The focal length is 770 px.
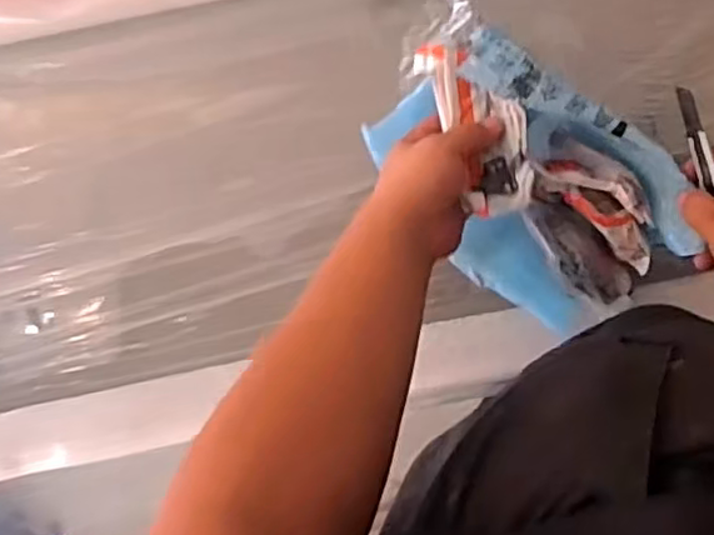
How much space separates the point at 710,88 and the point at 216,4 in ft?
1.533

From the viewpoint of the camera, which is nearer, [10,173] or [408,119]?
[408,119]

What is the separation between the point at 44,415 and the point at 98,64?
338 mm

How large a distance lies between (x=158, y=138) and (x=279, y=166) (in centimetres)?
11.6

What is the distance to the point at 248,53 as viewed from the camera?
2.443 feet

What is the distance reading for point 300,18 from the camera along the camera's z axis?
2.387ft

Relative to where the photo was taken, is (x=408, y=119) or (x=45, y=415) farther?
(x=45, y=415)

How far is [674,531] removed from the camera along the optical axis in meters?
0.302

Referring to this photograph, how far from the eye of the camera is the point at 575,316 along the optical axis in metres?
0.667

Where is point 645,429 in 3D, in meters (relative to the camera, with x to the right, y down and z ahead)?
(0.137, 0.077, 0.358)

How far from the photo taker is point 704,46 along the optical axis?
645 millimetres

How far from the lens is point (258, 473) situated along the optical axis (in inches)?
16.20

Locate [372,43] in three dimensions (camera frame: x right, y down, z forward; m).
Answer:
(0.015, -0.212, 0.717)

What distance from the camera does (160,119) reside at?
0.775 m

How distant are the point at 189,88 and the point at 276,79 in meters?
0.082

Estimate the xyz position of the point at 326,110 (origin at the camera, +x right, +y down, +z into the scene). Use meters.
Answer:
(-0.026, -0.152, 0.749)

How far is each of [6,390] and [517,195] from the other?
1.764 ft

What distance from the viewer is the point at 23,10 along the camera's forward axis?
2.574 feet

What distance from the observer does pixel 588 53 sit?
0.659 meters

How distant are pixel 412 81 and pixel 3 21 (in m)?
0.399
